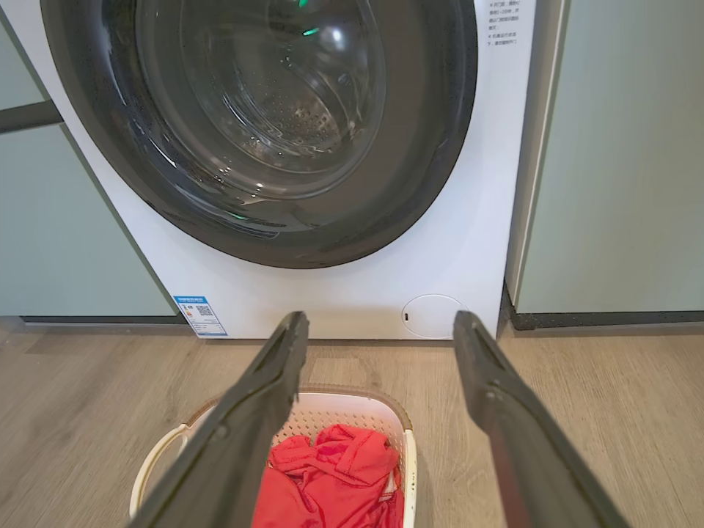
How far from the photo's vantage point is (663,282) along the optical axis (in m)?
0.54

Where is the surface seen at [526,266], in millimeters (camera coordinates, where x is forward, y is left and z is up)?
(556, -276, -4)

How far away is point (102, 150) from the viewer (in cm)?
49.9

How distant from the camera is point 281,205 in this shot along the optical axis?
530 millimetres

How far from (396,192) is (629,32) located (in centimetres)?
30.7

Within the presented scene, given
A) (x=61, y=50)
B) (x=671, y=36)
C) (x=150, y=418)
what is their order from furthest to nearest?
(x=150, y=418), (x=61, y=50), (x=671, y=36)

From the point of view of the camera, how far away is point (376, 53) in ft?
1.28

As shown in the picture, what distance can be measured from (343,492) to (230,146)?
1.578 feet

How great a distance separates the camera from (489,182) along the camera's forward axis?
46.8cm

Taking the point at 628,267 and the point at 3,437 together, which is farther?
the point at 3,437

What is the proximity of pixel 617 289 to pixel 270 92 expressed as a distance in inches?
23.75

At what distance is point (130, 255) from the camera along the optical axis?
2.211ft

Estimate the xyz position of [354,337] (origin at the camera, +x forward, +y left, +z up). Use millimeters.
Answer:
(706, -5, -143)

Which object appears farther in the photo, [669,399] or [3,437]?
[3,437]

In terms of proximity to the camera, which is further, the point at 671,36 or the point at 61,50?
the point at 61,50

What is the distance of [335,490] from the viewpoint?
45.2 cm

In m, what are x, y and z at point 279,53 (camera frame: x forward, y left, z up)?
(0.432, 0.087, 0.250)

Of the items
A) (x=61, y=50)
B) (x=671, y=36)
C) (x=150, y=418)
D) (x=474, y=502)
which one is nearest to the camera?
(x=671, y=36)

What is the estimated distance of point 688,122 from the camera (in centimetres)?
40.1

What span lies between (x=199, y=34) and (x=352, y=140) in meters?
0.21

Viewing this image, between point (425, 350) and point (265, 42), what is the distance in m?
0.56

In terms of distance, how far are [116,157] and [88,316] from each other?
489 millimetres

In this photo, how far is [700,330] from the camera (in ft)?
2.04
